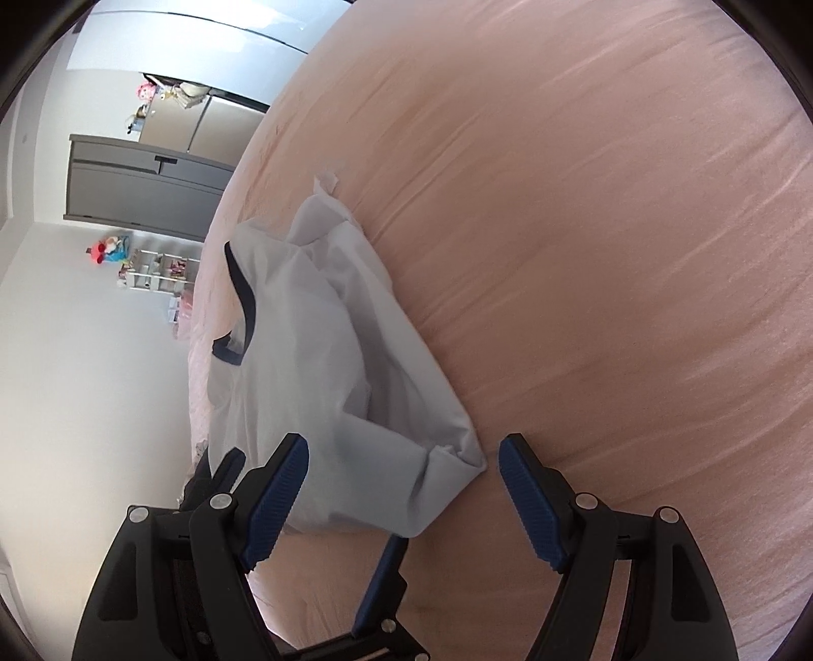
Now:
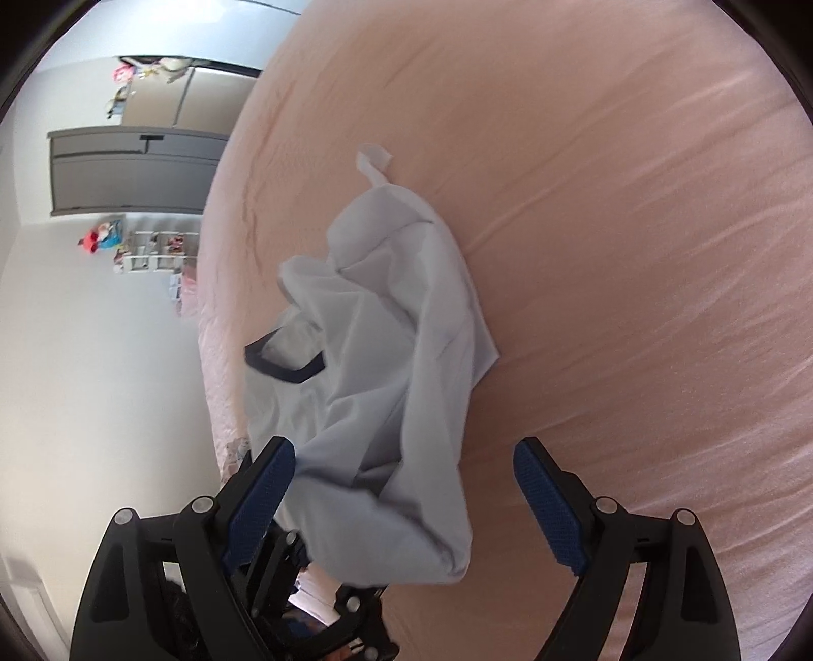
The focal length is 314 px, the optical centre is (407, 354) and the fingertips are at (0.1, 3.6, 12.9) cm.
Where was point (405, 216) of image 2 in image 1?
[332, 221]
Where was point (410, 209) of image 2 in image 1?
[335, 213]
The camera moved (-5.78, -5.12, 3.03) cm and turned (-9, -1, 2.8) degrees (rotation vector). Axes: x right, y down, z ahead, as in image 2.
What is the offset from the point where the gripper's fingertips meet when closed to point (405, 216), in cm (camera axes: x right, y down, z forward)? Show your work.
In image 1: (332, 221)
Lens distortion: too large to triangulate
Estimated depth ~ 16.9 cm
Right of the camera ~ -0.1 cm
Down from the camera ~ -7.9 cm
From the fingertips = (right, down, depth) - fingertips = (-0.1, -7.9, 16.9) - (0.1, 3.6, 12.9) = (-0.2, -11.5, 4.0) cm
Between the fingers? no
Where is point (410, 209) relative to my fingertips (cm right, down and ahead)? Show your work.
In image 1: (335, 213)
Lens distortion: too large to triangulate
Estimated depth ~ 16.6 cm
Right of the camera ~ 0.2 cm
Down from the camera ~ -8.3 cm
From the fingertips = (right, down, depth) - fingertips = (0.2, -8.3, 16.6) - (0.1, 3.6, 12.9) = (0.1, -11.9, 3.7) cm
Between the fingers? no
